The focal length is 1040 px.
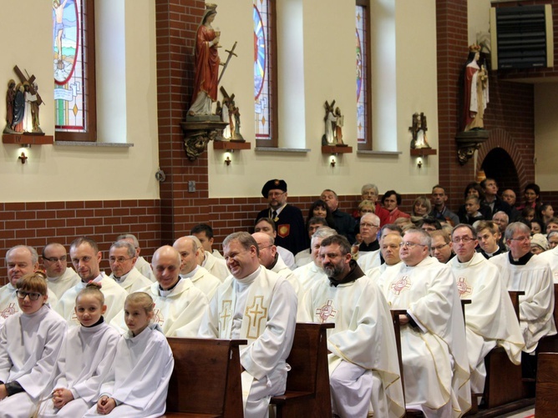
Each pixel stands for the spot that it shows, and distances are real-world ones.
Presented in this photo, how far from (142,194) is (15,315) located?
16.6 ft

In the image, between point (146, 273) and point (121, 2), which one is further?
point (121, 2)

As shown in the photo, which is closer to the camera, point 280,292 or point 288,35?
point 280,292

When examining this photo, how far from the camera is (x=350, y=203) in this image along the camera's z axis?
48.4ft

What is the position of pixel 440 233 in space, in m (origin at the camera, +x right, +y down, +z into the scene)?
(1.44, 0.22, 9.23)

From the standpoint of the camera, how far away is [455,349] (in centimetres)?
798

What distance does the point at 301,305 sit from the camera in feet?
24.6

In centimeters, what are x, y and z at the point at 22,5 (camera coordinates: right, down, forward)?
(-257, -204, 1038)

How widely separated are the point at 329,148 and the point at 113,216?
390cm

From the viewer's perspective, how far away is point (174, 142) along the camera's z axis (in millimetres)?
11884

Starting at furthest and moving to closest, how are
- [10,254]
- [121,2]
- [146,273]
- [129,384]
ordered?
[121,2], [146,273], [10,254], [129,384]

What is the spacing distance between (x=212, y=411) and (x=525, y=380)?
395cm

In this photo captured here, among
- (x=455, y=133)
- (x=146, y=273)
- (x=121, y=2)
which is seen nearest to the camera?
(x=146, y=273)

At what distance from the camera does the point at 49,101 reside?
34.9ft

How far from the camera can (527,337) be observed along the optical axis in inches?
368

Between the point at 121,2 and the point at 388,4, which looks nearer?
the point at 121,2

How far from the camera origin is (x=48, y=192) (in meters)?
10.7

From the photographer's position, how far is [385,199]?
14.2 meters

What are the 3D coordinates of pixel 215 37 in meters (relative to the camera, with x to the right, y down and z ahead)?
(-0.73, -1.96, 11.77)

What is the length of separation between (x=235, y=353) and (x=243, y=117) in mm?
7151

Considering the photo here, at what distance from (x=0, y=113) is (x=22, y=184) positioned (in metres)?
0.76

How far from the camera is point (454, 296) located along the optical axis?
7.93m

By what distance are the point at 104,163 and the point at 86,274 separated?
3649 mm
